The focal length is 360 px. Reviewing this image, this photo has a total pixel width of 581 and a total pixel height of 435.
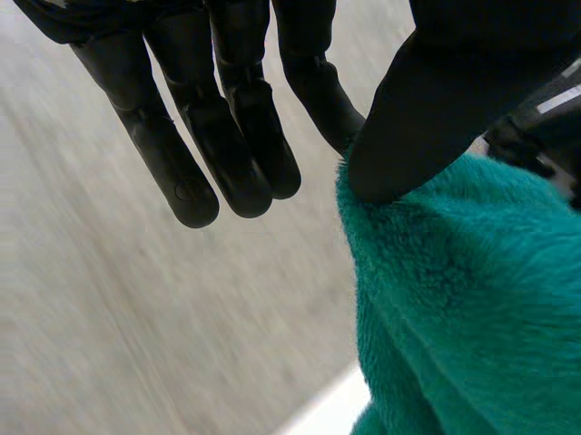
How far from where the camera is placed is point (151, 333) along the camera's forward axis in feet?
1.996

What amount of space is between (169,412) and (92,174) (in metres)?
0.434

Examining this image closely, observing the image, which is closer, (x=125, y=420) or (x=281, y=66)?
(x=125, y=420)

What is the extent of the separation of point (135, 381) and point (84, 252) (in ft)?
0.754

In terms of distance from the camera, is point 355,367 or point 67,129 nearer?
point 67,129

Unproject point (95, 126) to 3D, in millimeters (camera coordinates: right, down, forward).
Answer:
(-365, -176, 661)

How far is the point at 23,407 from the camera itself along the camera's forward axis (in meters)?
0.506

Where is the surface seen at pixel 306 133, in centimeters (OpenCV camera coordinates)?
(3.8, -21.9, 89.8)

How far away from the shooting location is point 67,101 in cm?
64.9

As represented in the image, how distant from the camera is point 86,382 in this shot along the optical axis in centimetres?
54.7

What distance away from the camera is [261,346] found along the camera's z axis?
2.272ft

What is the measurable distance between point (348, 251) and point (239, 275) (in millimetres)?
281

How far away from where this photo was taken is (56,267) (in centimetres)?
57.1

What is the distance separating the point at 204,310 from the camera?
0.662 m

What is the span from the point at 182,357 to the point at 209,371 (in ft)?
0.182

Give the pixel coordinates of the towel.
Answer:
[453, 298]

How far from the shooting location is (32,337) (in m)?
0.532

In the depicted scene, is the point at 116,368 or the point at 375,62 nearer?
the point at 116,368
